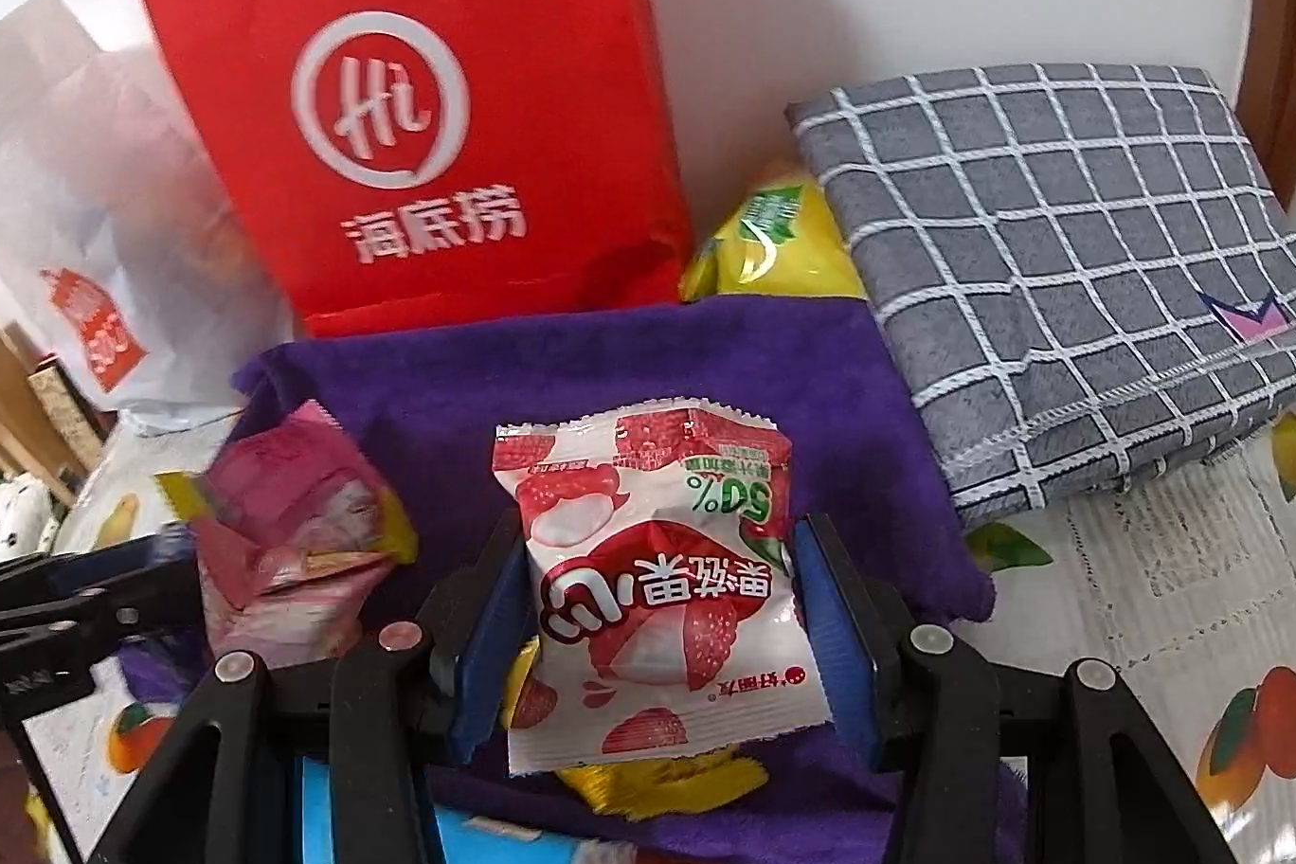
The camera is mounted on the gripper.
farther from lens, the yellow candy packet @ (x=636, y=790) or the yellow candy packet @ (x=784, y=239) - The yellow candy packet @ (x=784, y=239).
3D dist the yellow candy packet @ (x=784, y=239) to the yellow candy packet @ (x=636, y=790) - 9 inches.
